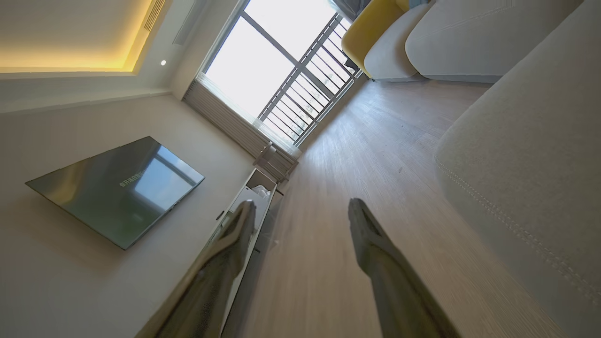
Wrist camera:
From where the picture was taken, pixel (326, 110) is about 351.5 centimeters away.
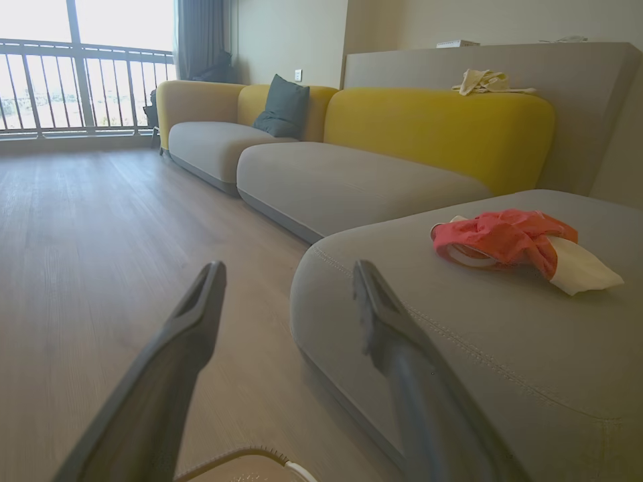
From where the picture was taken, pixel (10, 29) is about 225.6 centimeters away.
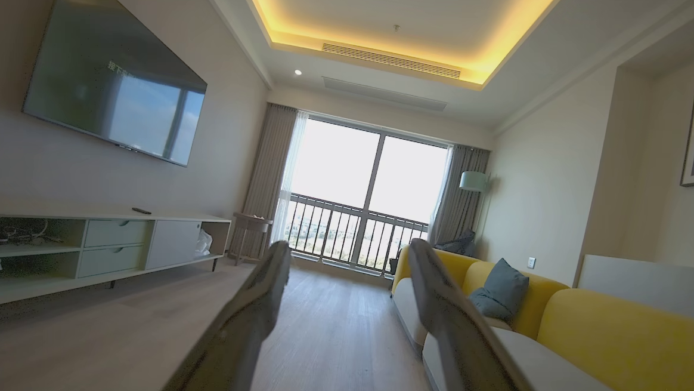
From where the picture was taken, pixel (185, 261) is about 206.8 centimeters away.
